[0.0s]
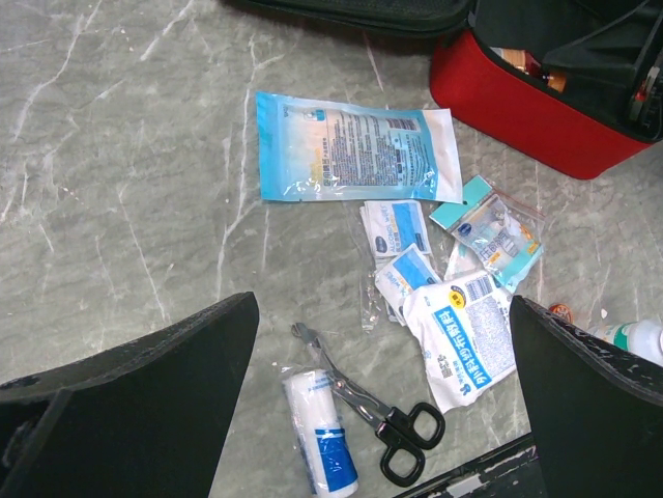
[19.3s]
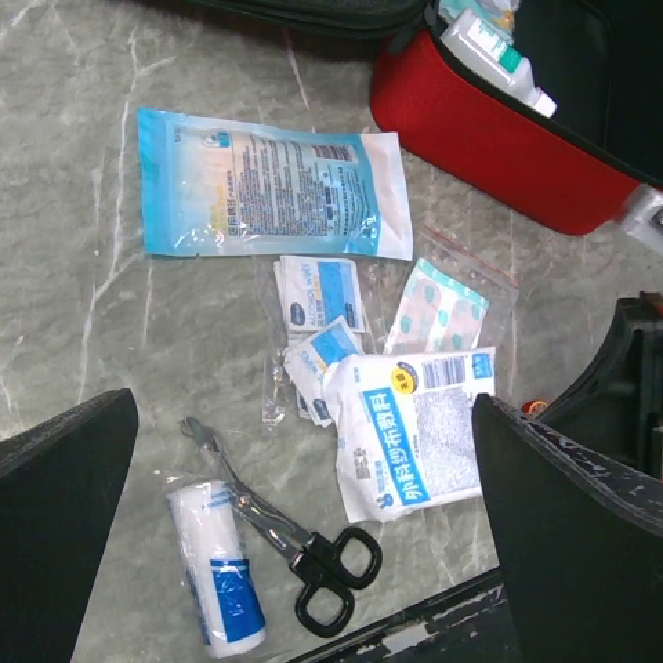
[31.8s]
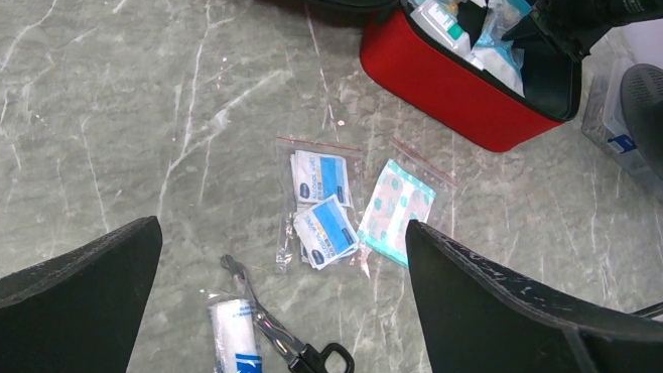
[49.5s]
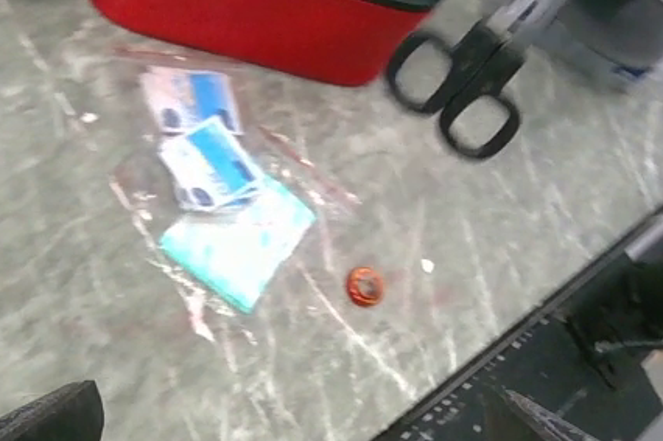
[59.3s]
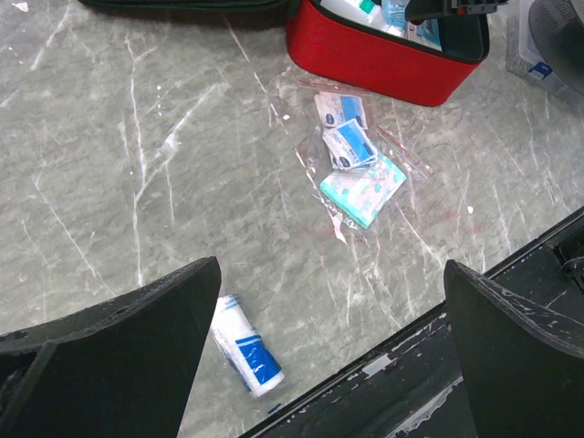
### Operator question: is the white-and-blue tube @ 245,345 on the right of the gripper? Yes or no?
no

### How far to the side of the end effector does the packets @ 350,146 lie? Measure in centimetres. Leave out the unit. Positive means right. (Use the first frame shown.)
-3.7

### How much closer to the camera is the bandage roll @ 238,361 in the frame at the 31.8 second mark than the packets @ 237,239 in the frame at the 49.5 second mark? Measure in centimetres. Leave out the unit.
10.8

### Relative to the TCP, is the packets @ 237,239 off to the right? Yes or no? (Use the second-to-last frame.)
no

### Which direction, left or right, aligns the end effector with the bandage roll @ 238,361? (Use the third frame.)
left

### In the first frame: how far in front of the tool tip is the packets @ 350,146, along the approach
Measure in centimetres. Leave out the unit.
22.2

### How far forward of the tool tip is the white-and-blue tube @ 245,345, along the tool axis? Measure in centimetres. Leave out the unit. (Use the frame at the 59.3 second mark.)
3.9

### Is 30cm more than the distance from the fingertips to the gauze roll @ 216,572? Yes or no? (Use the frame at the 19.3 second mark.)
yes

